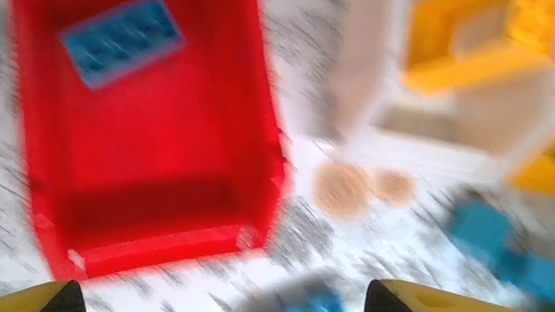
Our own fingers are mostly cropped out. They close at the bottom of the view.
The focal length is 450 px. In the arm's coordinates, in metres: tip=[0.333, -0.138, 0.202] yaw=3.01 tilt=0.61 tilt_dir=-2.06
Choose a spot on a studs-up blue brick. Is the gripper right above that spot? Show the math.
Studs-up blue brick: pixel (120, 40)
Going straight down, the gripper lands at: (160, 237)
Gap right in the image ≈ -0.021 m
Gap up in the image ≈ 0.112 m
Image right, in the arm's axes = (cos(yaw), sin(yaw)) = (cos(3.01), sin(3.01)) = (-0.991, 0.131)
Image up, in the arm's axes = (-sin(yaw), cos(yaw)) = (-0.131, -0.991)
Move = gap right · image right + gap up · image up = -0.021 · (-0.991, 0.131) + 0.112 · (-0.131, -0.991) = (0.006, -0.114) m
Target = tip + move = (0.333, -0.138) + (0.006, -0.114) = (0.339, -0.252) m
Length of the move = √(0.006² + (-0.114)²) = 0.114 m
Lined up (within 0.02 m)? 0.114 ≥ 0.02, so no
